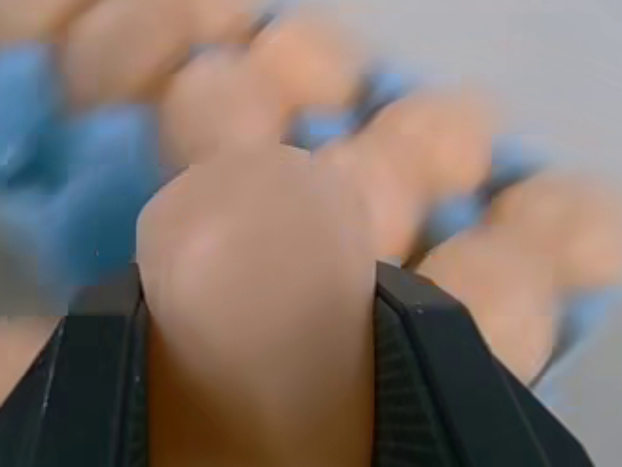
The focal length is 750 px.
Could you estimate how far pixel (475, 225) is from the camera? Answer in centimetres. No need to be exact. -> 22 cm
Could you estimate how far pixel (318, 322) is from the camera? Answer in centimetres. No need to be exact. -> 8 cm
Could you estimate how far pixel (424, 144) is from the camera? Answer in centimetres. No need to be exact. -> 23 cm
Could you estimate how far pixel (67, 129) is from the camera? Answer in centimetres. No need to be exact. -> 23 cm
